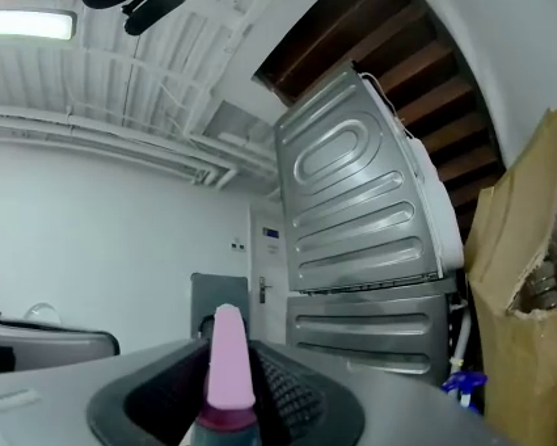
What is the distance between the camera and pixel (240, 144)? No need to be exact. From the viewpoint of this photo, pixel (240, 144) is 185 centimeters away.
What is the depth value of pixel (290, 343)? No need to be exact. Pixel (290, 343) has a depth from the camera of 63 centimeters.
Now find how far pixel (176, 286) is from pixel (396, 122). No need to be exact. Pixel (176, 286) lies at a distance from pixel (396, 122) of about 192 centimeters.
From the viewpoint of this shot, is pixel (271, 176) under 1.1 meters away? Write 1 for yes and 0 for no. 0
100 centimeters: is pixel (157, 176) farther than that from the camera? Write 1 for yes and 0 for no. 1
